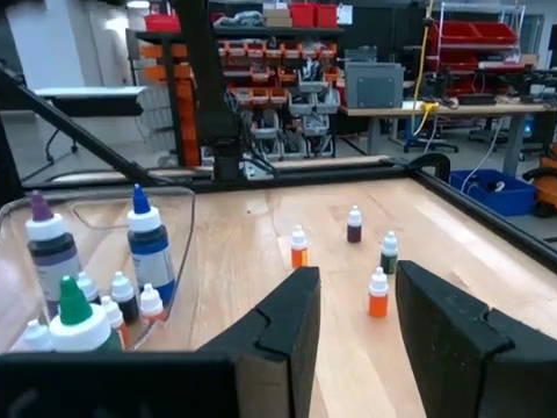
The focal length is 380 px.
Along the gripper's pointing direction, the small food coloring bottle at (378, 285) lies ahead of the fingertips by 20.9 cm.
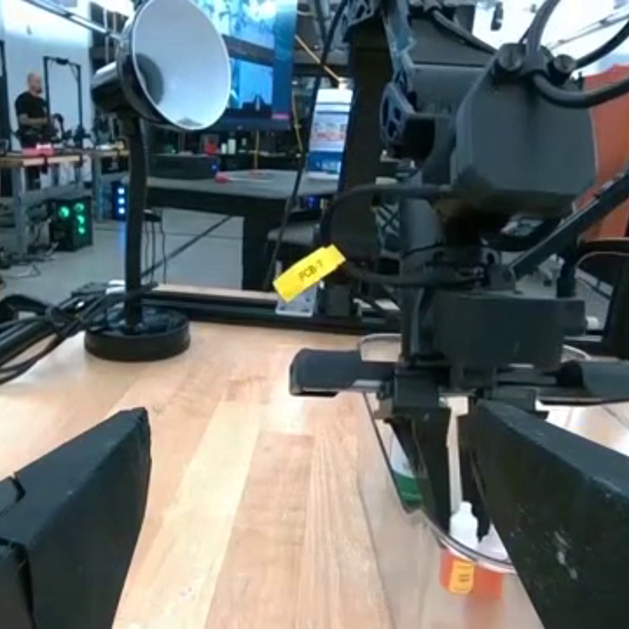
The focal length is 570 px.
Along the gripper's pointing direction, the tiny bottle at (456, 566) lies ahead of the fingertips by 16.1 cm.
